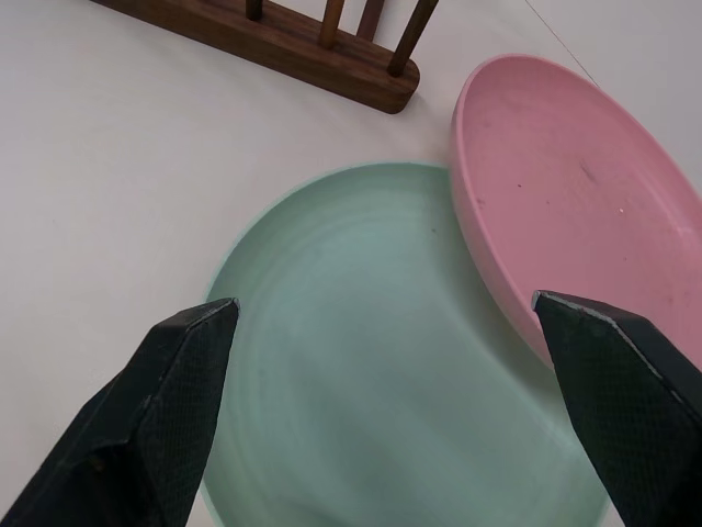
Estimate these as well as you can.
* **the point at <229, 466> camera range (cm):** 15.2
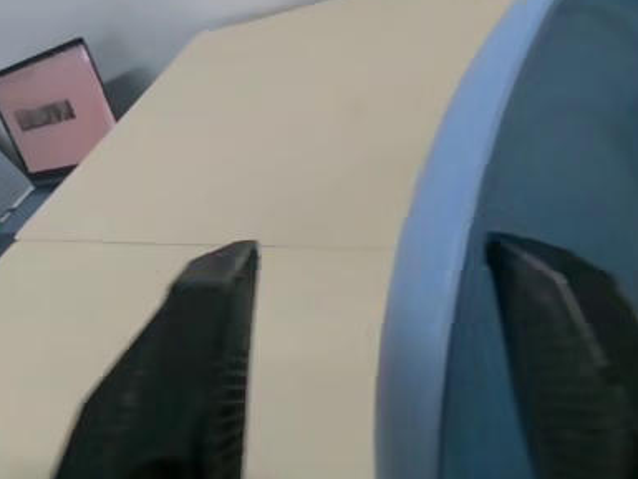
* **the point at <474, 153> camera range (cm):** 9.3
